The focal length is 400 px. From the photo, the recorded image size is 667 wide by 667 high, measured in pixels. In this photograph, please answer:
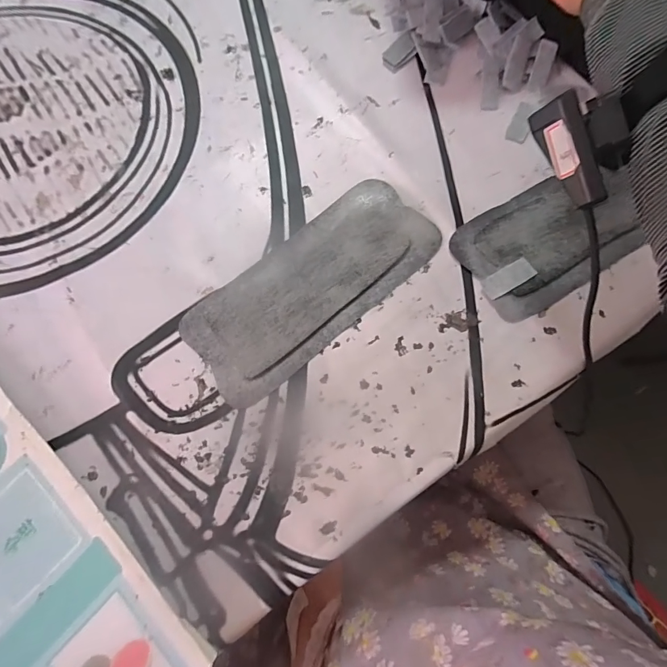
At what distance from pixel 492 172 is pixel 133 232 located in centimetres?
33.9

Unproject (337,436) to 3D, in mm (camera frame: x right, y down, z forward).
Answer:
(3, 80, 315)

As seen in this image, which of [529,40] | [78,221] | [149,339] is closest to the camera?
[149,339]

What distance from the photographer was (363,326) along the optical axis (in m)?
0.339

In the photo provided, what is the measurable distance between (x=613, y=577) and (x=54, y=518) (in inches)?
21.09

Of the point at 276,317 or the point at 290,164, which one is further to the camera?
the point at 290,164

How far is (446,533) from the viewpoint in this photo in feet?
1.380

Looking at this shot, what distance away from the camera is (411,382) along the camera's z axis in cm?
32.5

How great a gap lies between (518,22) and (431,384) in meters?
0.387

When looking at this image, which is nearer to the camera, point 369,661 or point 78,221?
point 369,661

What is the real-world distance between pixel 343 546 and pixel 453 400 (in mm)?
136

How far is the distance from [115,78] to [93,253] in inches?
7.85

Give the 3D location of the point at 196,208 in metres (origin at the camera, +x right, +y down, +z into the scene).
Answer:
(-0.126, -0.115, 0.371)

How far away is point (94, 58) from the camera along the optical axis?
0.420 meters

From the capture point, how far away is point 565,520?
44.2cm

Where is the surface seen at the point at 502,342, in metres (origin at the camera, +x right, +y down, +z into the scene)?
(0.141, 0.007, 0.336)

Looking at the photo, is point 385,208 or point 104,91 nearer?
point 385,208

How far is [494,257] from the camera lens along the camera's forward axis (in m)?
0.351

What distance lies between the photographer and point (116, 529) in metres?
0.289

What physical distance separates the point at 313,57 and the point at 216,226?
214mm

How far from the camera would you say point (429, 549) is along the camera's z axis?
403mm

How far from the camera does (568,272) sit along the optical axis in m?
0.348

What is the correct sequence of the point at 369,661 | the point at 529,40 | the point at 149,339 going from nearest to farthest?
1. the point at 369,661
2. the point at 149,339
3. the point at 529,40
